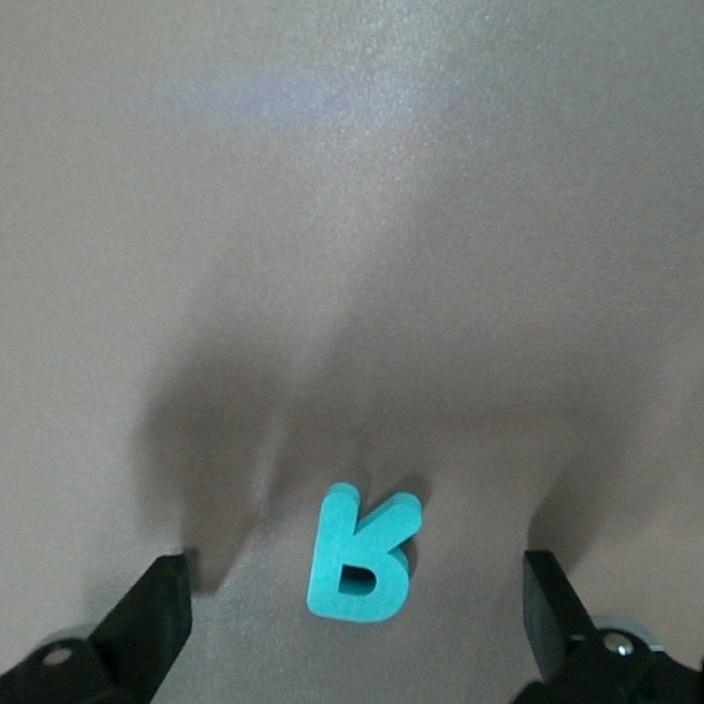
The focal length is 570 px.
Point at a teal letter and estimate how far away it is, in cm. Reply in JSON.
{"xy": [367, 546], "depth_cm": 14.4}
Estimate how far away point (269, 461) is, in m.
0.15
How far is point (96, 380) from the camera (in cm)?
14.5
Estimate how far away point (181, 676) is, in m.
0.16
